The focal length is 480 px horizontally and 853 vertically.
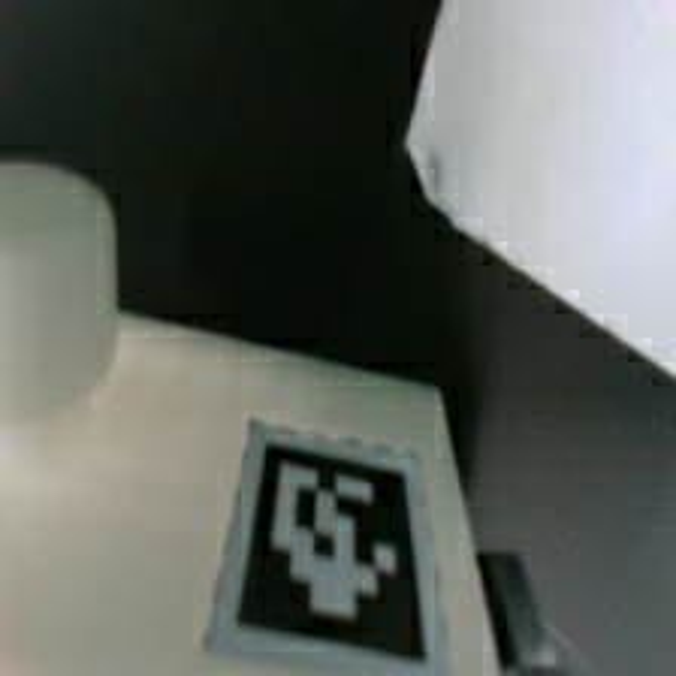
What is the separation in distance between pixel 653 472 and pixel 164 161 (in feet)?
0.316

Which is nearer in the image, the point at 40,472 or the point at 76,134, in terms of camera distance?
the point at 40,472

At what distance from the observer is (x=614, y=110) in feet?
0.255

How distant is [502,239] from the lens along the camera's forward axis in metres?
0.083

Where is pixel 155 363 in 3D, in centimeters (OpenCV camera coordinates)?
(-3.0, 0.3, 7.6)

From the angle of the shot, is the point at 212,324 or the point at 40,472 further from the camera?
the point at 212,324

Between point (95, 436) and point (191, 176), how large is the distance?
2.9 centimetres

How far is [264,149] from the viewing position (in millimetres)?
79

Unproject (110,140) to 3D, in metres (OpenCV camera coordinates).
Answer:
(-0.038, -0.018, 0.078)

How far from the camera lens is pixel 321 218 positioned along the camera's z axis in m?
0.082

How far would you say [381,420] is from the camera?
3.15 inches

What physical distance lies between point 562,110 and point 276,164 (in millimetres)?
47

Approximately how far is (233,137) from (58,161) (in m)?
0.029

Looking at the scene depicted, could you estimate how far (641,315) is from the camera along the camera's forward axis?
0.086m

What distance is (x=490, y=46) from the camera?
0.076 meters

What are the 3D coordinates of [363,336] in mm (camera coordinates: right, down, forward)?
(4, 0, 86)

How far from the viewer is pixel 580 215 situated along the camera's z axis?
8.1cm

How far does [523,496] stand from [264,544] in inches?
2.24

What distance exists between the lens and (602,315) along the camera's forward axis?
86 mm

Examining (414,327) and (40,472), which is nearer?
(40,472)

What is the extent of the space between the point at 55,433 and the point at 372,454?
44 mm
